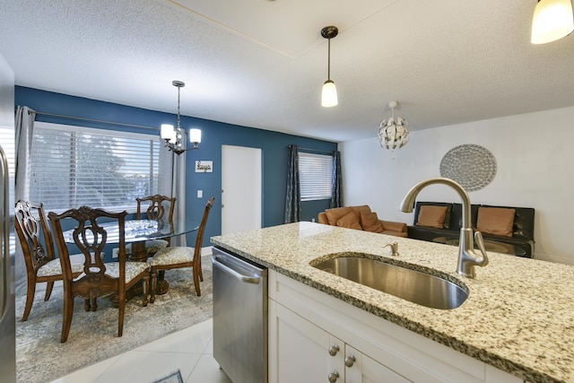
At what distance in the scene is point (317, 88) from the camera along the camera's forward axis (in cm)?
273

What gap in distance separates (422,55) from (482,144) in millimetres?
3088

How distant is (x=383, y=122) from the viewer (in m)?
3.33

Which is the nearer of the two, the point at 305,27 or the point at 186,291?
the point at 305,27

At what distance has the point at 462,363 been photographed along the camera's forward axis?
1.96 feet

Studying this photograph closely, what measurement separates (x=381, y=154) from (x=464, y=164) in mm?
1585

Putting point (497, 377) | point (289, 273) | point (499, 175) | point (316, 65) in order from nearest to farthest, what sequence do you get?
1. point (497, 377)
2. point (289, 273)
3. point (316, 65)
4. point (499, 175)

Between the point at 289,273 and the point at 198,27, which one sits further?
the point at 198,27

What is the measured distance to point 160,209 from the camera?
324 cm

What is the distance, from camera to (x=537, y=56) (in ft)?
6.75

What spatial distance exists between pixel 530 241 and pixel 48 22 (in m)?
5.65

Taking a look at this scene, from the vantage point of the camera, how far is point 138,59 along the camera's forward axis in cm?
208

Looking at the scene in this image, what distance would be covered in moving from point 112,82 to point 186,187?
172 centimetres

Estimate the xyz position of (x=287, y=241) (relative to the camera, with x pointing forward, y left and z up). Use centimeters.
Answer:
(153, 0, -32)

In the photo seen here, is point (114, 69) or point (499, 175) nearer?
point (114, 69)

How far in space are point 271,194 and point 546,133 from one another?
4485mm

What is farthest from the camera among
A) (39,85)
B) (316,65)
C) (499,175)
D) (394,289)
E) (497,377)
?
(499,175)

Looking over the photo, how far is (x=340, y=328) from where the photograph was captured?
87cm

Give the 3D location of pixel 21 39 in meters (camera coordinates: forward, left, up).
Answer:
(1.79, 1.96, 1.12)

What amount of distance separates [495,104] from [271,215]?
13.0 feet

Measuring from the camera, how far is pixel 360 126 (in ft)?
14.9

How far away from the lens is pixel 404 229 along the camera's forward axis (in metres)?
4.05

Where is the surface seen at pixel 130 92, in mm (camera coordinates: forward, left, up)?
(2818, 1820, 1147)
